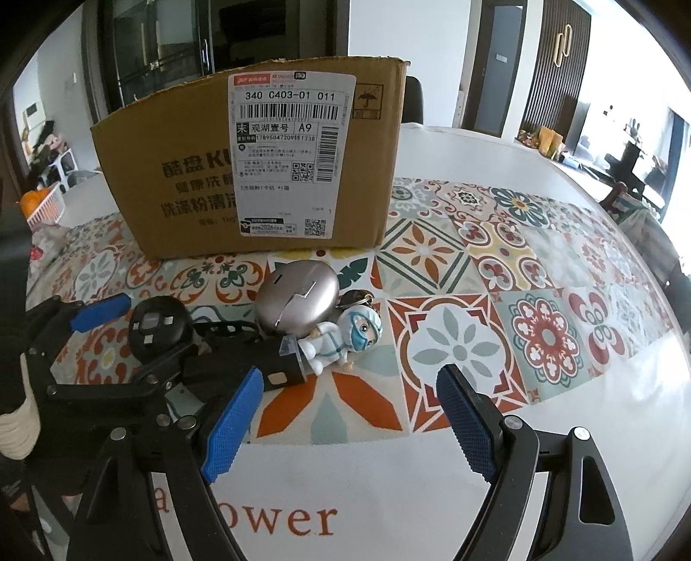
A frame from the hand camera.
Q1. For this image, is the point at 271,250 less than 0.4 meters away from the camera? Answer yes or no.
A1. yes

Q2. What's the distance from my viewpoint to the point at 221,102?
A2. 0.116 meters

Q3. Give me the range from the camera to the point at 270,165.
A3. 0.157 meters

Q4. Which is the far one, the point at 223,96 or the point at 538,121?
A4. the point at 538,121

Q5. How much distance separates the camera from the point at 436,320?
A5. 0.186 meters

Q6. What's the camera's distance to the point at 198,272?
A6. 0.208 meters

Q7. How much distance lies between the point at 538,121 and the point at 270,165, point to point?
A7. 2.941 meters

